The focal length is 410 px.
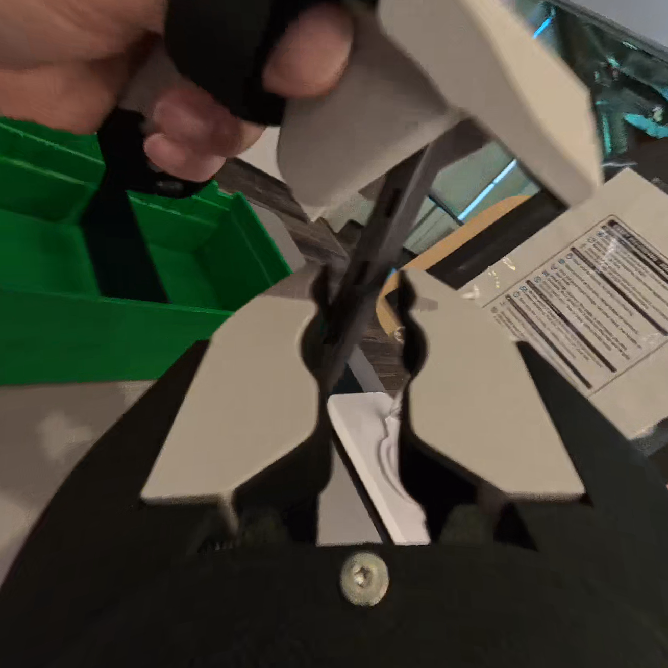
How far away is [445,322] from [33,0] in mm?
114

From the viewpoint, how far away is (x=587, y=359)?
0.37 metres

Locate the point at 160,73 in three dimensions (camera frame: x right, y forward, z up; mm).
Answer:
(-49, 116, 76)

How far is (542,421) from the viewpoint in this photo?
0.07 meters

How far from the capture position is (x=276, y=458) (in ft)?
0.24

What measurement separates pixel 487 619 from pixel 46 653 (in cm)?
5.1

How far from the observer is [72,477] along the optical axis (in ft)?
0.24

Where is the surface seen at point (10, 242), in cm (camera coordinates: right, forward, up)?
(-26.5, 36.4, 8.1)

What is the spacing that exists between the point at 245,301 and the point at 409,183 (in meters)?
0.39

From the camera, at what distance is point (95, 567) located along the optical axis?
0.203 ft

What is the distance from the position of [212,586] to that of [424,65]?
0.09 metres

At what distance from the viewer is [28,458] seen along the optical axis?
27.6 cm

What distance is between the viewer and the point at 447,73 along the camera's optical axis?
0.07 metres

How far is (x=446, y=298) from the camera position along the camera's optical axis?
107mm

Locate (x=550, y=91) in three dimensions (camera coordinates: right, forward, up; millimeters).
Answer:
(40, 68, 45)

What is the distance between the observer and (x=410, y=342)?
0.10 m

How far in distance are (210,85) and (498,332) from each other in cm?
8.4
